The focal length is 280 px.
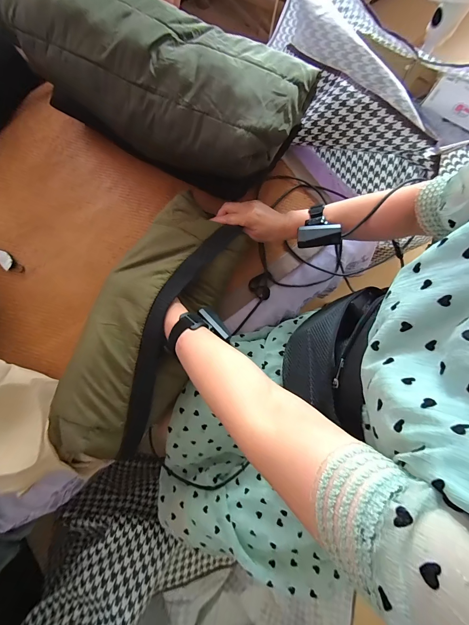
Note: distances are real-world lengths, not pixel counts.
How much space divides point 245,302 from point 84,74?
0.46 metres

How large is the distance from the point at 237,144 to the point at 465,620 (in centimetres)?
46.4

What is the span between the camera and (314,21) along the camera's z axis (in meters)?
0.49

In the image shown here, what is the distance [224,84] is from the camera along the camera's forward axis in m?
0.37

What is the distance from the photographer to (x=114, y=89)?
38.5 centimetres

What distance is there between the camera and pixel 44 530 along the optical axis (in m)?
0.99

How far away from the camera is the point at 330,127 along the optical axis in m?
0.54

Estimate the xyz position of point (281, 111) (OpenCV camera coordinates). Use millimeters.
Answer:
(71, -307, 389)

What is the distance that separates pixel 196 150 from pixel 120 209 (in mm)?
254

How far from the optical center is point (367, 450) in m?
0.24

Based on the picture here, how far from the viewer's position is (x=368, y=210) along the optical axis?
1.449 feet

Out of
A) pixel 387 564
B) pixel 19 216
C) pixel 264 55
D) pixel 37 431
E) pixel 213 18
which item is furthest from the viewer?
pixel 213 18

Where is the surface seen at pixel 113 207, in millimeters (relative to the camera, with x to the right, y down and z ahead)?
(-263, -234, 580)

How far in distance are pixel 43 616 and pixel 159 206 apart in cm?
88.7

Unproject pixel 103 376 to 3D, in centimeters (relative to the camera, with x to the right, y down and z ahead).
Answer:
(-20.0, 8.9, 44.7)

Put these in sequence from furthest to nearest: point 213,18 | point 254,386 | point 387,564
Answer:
point 213,18
point 254,386
point 387,564

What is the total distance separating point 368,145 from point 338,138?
0.06 m

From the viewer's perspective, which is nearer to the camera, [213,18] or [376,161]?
[376,161]

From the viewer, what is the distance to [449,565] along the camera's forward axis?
16.5 cm

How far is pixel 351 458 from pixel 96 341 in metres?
0.37

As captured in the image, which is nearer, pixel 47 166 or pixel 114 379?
pixel 114 379

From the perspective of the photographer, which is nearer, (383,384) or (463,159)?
(383,384)

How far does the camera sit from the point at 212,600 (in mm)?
887
